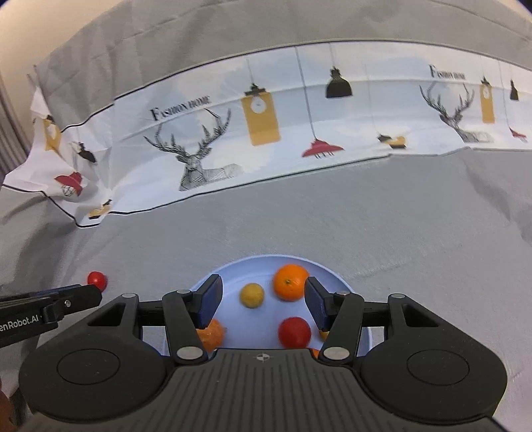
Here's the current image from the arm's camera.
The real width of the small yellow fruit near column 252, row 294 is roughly 1.0 inches.
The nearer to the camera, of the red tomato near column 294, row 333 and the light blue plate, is the red tomato.
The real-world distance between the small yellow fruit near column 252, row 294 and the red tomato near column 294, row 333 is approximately 2.6 inches.
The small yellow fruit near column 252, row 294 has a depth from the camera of 9.9 inches.
